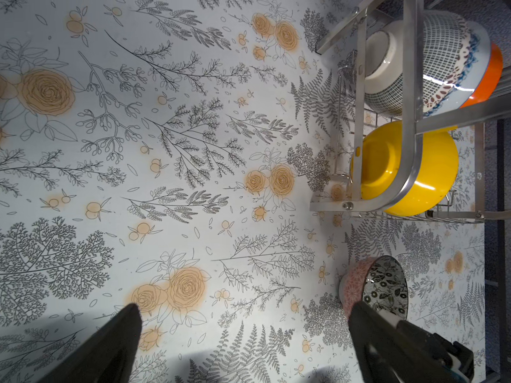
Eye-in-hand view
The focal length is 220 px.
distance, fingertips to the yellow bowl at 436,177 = 9.4 in
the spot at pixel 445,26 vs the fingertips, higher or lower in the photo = higher
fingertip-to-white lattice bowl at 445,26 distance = 12.7 in
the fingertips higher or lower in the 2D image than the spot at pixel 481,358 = higher
